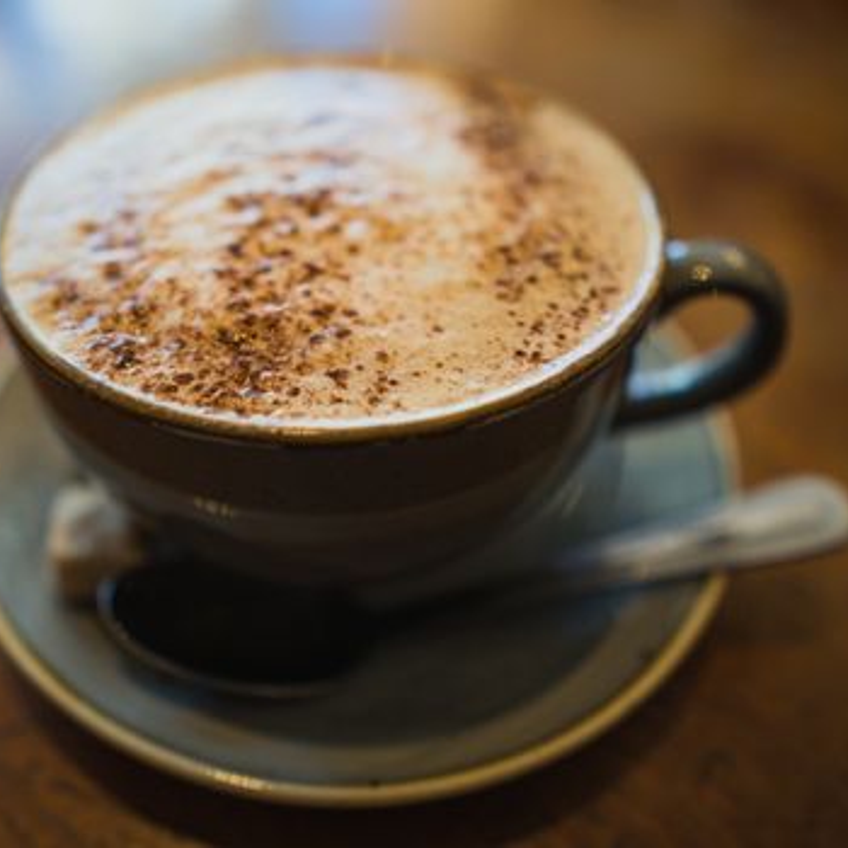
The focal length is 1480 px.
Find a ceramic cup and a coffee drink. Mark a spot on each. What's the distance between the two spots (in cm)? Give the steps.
Ceramic cup: pixel (400, 461), depth ≈ 22.5 cm
Coffee drink: pixel (325, 241), depth ≈ 25.4 cm
Difference across the image ≈ 3.9 cm
Depth difference = 25.4 - 22.5 = 2.9 cm
Straight-line distance = sqrt(difference across the image^2 + depth difference^2) = sqrt(3.9^2 + 2.9^2) = 4.9 cm
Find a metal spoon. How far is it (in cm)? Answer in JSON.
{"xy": [345, 623], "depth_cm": 26.9}
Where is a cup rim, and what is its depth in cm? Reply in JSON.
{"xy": [333, 427], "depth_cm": 22.0}
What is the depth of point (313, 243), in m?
0.253
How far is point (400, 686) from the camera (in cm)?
26.0
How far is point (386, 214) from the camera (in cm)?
25.8
